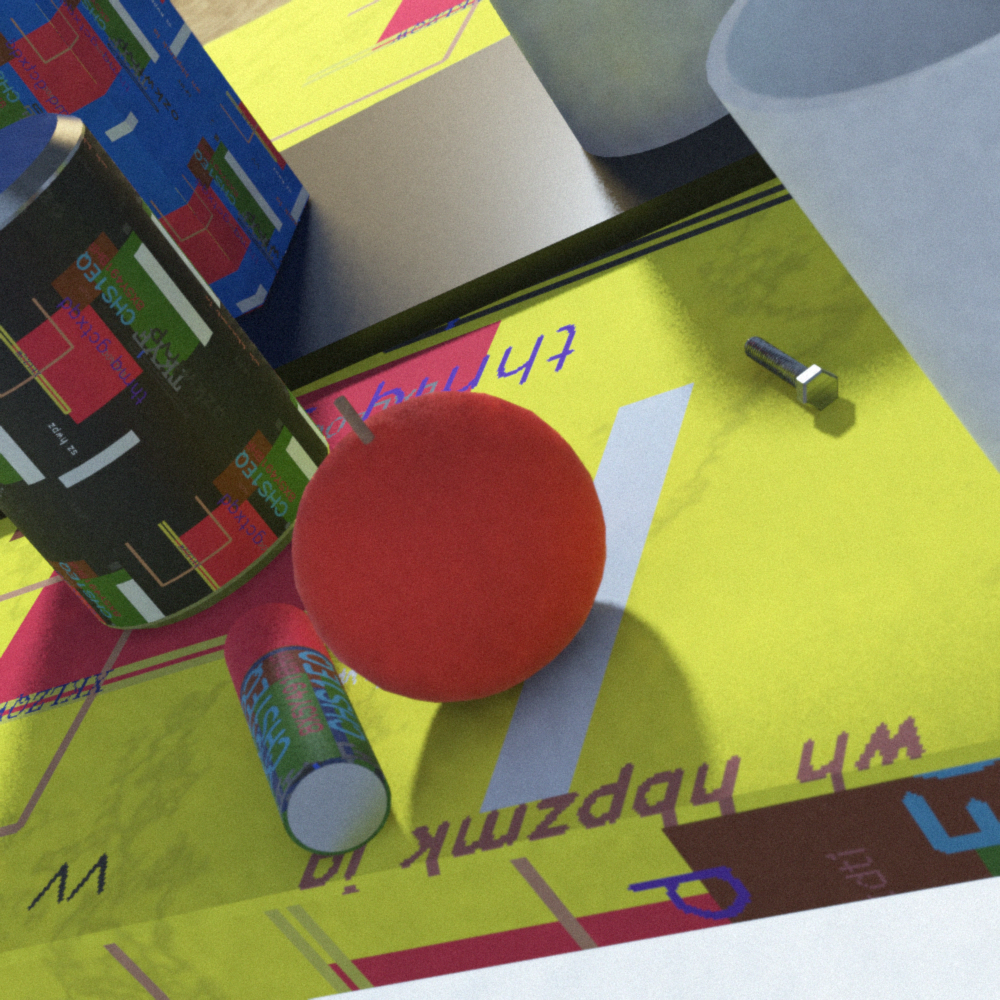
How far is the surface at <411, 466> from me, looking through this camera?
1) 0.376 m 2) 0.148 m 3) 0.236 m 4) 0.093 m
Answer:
1)
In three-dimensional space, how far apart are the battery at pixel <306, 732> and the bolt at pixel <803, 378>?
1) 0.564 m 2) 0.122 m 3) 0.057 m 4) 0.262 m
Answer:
2)
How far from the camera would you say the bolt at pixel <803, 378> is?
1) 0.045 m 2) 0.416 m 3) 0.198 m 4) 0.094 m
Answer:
2)
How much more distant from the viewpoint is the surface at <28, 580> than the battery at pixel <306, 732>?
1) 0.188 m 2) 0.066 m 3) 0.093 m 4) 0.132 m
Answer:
1)
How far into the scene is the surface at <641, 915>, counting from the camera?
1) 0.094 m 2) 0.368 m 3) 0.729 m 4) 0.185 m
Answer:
2)
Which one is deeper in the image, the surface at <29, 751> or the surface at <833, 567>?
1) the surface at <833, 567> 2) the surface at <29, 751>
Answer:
2)
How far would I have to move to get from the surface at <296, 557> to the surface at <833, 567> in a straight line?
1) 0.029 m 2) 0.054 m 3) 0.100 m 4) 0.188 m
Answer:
3)
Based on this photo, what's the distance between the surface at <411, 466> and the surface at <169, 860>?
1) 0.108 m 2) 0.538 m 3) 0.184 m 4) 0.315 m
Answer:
1)
